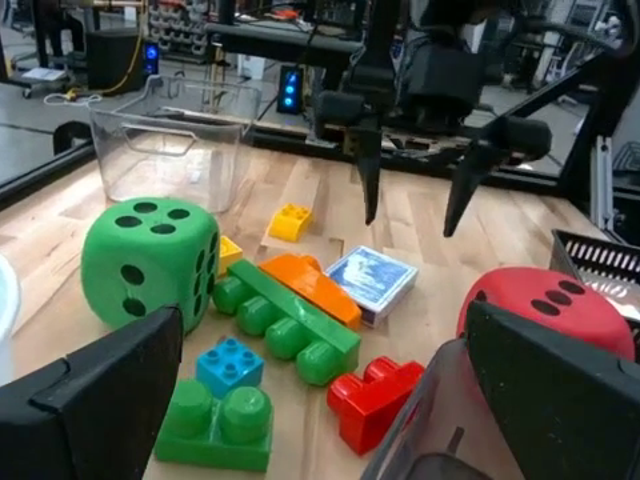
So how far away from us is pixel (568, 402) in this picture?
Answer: 0.076 meters
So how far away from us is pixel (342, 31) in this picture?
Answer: 1.238 meters
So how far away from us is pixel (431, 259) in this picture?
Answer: 0.488 meters
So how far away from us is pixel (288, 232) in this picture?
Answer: 0.470 meters
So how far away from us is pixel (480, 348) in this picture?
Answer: 0.102 meters
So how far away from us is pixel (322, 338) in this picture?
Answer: 0.296 meters
